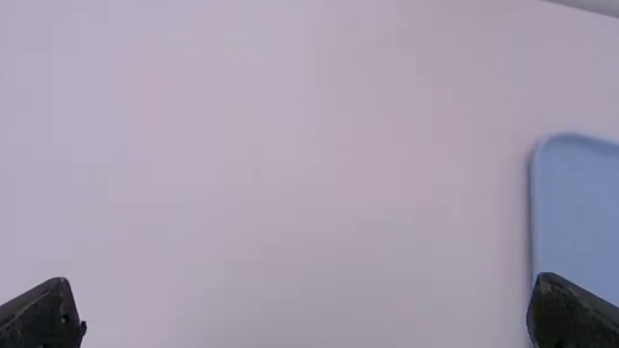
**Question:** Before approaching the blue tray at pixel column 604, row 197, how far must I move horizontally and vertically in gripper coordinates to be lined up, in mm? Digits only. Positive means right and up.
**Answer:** (216, -114)

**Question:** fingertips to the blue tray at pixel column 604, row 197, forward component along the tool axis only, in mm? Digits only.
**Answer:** 209

